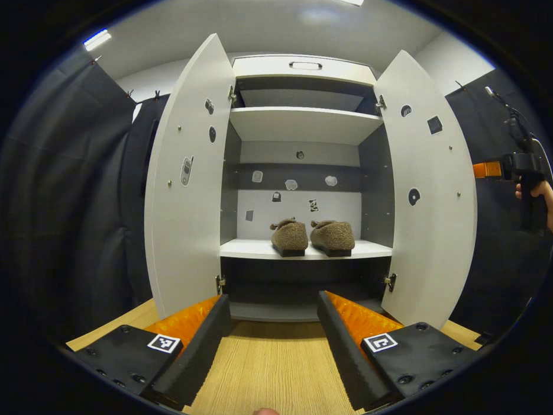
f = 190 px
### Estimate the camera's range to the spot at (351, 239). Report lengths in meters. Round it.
0.39 m.

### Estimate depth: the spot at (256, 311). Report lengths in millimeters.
491 mm.

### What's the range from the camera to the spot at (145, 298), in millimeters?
813 mm.

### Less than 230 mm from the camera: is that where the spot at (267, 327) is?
No.

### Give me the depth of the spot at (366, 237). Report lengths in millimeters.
658 mm.

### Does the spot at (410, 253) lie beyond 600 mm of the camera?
No.

